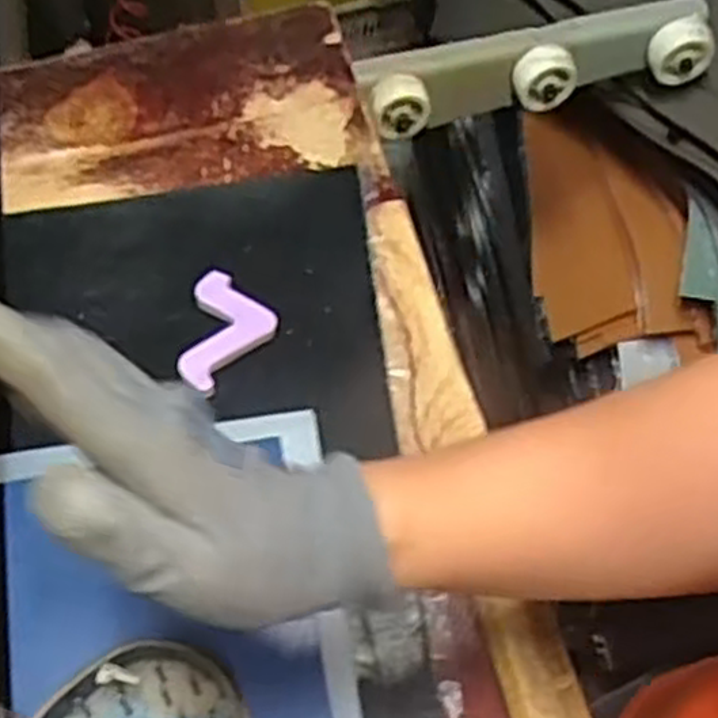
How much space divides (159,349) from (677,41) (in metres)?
0.465

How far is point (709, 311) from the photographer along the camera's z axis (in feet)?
2.718

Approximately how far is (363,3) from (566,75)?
3.631 ft

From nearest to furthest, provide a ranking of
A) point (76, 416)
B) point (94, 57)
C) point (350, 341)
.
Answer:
point (76, 416) → point (350, 341) → point (94, 57)

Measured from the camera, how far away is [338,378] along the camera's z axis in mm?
561

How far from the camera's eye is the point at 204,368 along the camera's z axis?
558 millimetres

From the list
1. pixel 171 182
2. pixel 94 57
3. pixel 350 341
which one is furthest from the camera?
pixel 94 57

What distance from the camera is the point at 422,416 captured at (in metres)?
0.541

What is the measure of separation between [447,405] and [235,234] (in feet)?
0.626

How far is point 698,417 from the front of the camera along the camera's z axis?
1.177 ft

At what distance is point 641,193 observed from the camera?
92.1 cm

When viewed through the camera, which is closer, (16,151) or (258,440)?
(258,440)

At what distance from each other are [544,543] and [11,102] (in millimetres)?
540

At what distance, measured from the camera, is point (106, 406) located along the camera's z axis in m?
0.307

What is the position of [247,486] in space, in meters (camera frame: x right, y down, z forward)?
(-0.037, 0.042, 0.318)

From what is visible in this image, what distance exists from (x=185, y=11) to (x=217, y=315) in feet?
4.546

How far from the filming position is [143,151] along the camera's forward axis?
68.8 cm

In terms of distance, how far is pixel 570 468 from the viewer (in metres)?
0.355

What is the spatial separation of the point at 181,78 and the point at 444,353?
0.313m

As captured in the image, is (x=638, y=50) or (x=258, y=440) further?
(x=638, y=50)

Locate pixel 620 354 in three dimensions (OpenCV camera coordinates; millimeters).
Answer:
(225, 1, 881)

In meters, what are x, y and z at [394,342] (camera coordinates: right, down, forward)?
(0.019, -0.007, 0.586)

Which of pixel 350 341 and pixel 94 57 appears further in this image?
pixel 94 57
